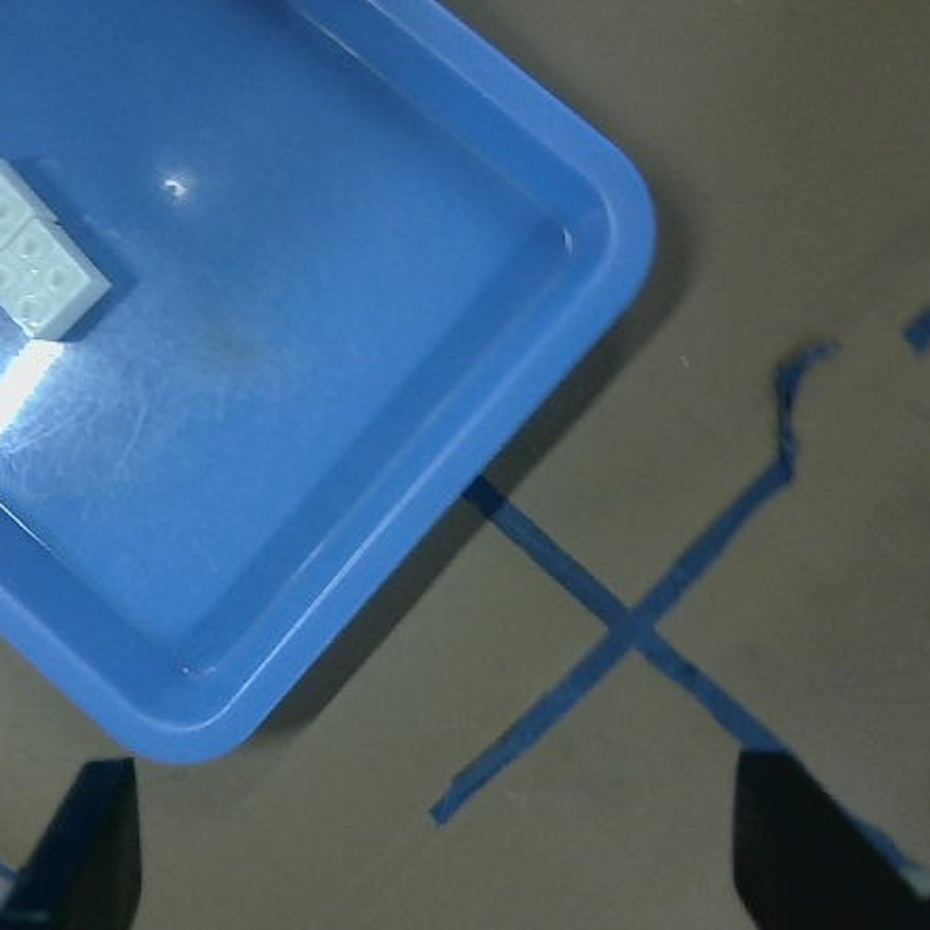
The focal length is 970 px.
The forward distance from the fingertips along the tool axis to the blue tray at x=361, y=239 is 20.6 cm.
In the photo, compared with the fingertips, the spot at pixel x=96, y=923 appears lower.
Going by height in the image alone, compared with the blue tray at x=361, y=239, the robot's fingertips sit lower.
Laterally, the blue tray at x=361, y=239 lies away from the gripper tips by 1.2 cm left.
